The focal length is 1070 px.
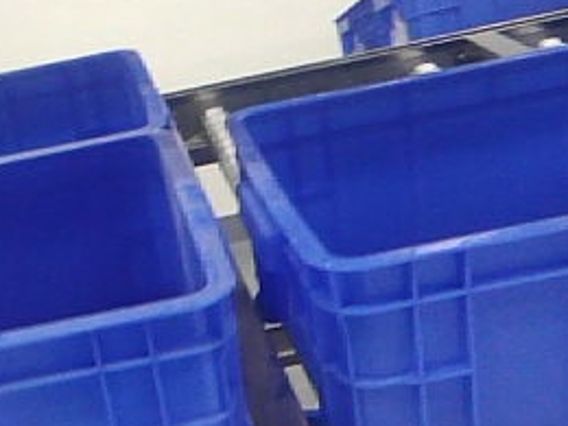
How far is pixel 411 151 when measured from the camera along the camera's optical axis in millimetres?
888

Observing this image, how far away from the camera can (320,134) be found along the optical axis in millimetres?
870

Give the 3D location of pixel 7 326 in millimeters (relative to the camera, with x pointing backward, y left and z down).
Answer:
(-861, 227, 93)

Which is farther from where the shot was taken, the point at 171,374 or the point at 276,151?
the point at 276,151

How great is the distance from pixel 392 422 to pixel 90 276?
334 mm

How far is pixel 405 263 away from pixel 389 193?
32.2 centimetres

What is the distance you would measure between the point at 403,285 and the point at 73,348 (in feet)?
0.586

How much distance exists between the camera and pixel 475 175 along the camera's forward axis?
2.964 ft

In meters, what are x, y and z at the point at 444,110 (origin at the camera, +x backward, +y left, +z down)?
(-0.884, -0.125, -0.080)

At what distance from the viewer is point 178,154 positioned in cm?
78.8

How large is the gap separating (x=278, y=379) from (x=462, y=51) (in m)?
0.900

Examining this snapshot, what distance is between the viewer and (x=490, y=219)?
916 millimetres

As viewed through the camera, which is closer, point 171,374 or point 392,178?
point 171,374

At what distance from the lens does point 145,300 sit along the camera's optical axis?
0.873 metres

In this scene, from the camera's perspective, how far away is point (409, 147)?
0.887 m

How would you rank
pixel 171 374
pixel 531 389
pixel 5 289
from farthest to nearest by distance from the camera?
pixel 5 289 → pixel 531 389 → pixel 171 374

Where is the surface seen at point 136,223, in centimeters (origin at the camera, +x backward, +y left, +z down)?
(-85.5, 11.8, 0.8)

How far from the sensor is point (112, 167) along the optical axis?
837mm

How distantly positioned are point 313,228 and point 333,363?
11.01 inches

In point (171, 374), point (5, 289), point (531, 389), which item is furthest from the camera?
point (5, 289)

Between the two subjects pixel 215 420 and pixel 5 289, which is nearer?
pixel 215 420

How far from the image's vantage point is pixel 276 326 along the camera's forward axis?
846 mm

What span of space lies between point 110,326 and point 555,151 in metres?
0.488
